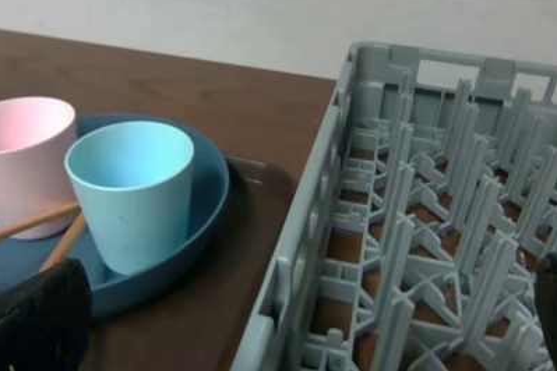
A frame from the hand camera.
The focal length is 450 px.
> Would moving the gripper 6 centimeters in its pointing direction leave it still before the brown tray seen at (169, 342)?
yes
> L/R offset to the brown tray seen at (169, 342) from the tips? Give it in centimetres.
Relative to the jaws, the side-to-side position of the brown tray seen at (169, 342) is 8.0 centimeters to the left.
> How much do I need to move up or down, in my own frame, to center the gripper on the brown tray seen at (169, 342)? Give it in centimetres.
Relative to where the jaws point in the wrist view, the brown tray seen at (169, 342) is 15.4 centimeters down.
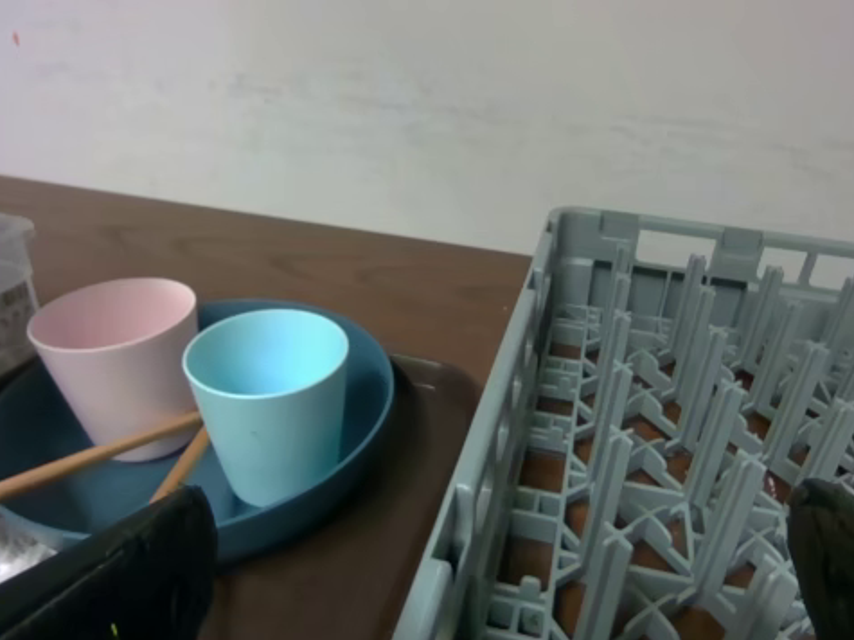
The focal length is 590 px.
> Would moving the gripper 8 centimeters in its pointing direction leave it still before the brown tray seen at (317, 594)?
yes
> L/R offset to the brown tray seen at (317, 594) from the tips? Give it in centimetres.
Relative to the jaws, the side-to-side position of the brown tray seen at (317, 594) is 8.0 centimeters to the left.
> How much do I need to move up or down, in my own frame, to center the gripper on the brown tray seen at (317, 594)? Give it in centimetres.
Relative to where the jaws point in the wrist view, the brown tray seen at (317, 594) is 15.4 centimeters down.
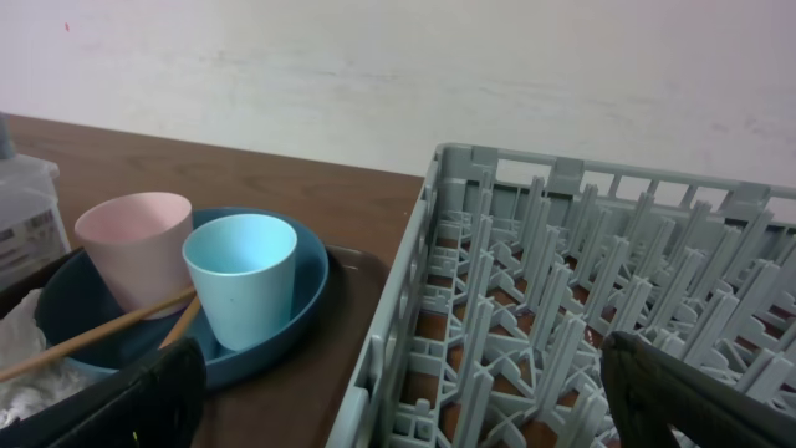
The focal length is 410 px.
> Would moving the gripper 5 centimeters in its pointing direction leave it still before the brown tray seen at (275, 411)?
yes
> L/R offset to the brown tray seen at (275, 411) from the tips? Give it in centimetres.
Relative to the jaws, the side-to-side position of the brown tray seen at (275, 411) is 8.0 centimeters to the left.
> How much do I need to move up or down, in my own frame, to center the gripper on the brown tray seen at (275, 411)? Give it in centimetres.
Relative to where the jaws point in the wrist view, the brown tray seen at (275, 411) is 15.4 centimeters down.
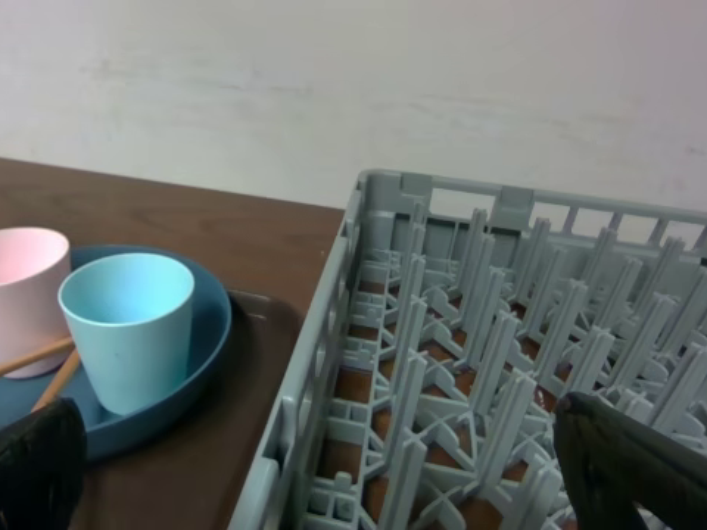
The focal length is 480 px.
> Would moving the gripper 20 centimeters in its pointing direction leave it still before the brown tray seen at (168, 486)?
no
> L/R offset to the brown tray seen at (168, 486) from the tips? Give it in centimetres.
Relative to the jaws, the side-to-side position of the brown tray seen at (168, 486) is 8.0 centimeters to the left.
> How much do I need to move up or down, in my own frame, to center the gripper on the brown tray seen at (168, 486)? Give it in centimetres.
Relative to where the jaws point in the wrist view, the brown tray seen at (168, 486) is 15.4 centimeters down.
